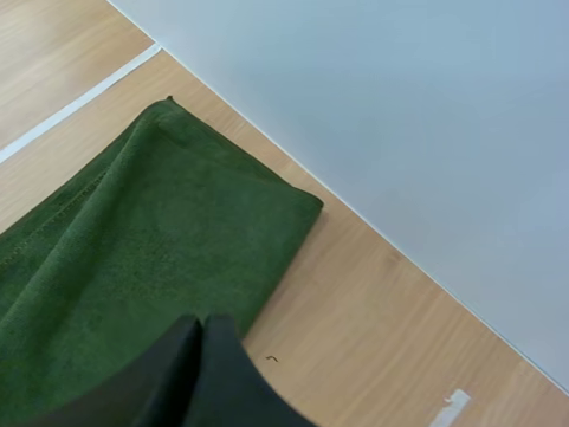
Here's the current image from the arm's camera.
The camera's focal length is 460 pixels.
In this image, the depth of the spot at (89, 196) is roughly 16 inches.
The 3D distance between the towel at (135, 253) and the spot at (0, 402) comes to 6 inches.
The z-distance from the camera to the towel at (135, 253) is 15 inches.
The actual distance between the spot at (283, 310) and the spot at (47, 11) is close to 17 inches.
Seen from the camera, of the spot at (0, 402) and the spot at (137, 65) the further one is the spot at (137, 65).
